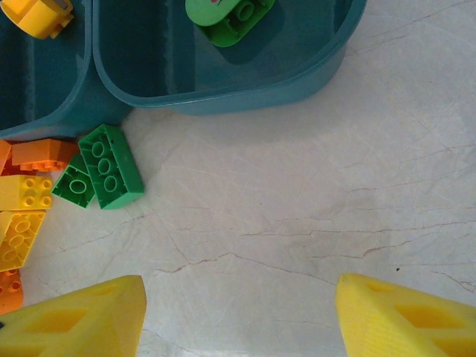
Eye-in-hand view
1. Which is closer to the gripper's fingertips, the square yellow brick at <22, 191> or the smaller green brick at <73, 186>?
smaller green brick
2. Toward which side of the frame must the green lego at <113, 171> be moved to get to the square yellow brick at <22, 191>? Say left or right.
left
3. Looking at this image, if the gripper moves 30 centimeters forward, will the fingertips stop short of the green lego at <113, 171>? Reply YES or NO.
NO.
